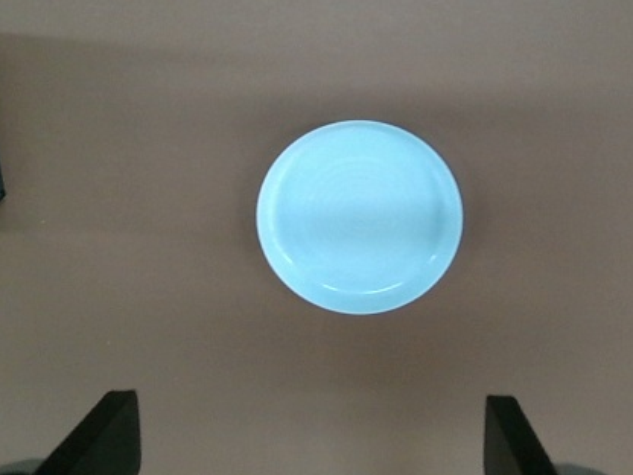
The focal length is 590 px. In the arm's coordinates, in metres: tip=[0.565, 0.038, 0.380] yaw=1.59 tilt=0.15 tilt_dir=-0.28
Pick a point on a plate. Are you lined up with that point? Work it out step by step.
Plate: pixel (358, 212)
Going straight down, the gripper lands at: (359, 153)
Offset right in the picture ≈ -0.001 m
Offset up in the picture ≈ -0.056 m
Picture right, in the arm's axes = (cos(yaw), sin(yaw)) = (cos(1.59), sin(1.59)) = (-0.019, 1.000)
Picture up, in the arm's axes = (-sin(yaw), cos(yaw)) = (-1.000, -0.019)
Move = offset right · picture right + offset up · picture up = -0.001 · (-0.019, 1.000) + (-0.056) · (-1.000, -0.019) = (0.056, 0.000) m
Goal = tip + move = (0.565, 0.038) + (0.056, 0.000) = (0.621, 0.038) m
Distance to move = √(0.056² + 0.000²) = 0.056 m
Lined up (within 0.02 m)? 0.056 ≥ 0.02, so no
